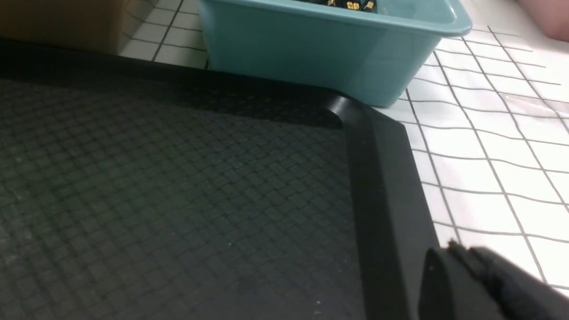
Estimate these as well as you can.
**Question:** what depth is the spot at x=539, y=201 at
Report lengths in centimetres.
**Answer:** 33.9cm.

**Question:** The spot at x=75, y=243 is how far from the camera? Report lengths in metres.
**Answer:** I'd say 0.260m.

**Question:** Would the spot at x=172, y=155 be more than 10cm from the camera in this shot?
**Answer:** yes

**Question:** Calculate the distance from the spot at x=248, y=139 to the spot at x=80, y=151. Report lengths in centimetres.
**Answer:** I'd say 11.4cm.

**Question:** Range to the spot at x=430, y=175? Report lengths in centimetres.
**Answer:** Roughly 34.6cm.

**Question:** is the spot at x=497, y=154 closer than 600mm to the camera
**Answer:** yes

